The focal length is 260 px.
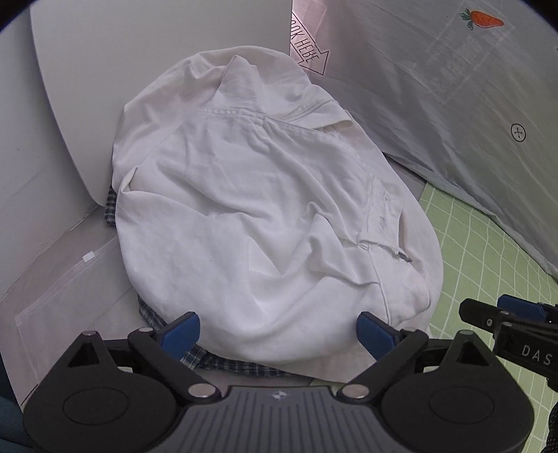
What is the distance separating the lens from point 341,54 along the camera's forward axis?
0.31 m

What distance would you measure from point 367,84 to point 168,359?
1.384ft

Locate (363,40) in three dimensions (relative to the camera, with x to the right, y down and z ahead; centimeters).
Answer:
(12.7, -31.8, 27.6)

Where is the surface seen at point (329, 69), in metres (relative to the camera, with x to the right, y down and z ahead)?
(0.082, -0.294, 0.336)

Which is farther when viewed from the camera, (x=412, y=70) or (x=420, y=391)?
(x=412, y=70)

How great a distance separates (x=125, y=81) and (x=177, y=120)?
0.310 feet

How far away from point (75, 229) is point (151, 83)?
21.6 cm

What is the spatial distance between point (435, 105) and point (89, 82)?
44.5 centimetres

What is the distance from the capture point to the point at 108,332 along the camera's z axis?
0.679 ft

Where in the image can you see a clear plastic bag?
(70,296)

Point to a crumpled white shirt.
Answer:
[265, 216]

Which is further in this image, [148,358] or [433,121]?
[433,121]

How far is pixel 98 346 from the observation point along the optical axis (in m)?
0.07

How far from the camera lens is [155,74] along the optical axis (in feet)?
0.80

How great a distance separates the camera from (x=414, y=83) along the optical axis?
0.28 metres

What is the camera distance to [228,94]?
0.26 m

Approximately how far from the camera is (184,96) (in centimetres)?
25.2

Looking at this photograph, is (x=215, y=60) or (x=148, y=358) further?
(x=215, y=60)

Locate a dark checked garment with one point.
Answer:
[216, 362]

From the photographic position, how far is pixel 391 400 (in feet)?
0.17
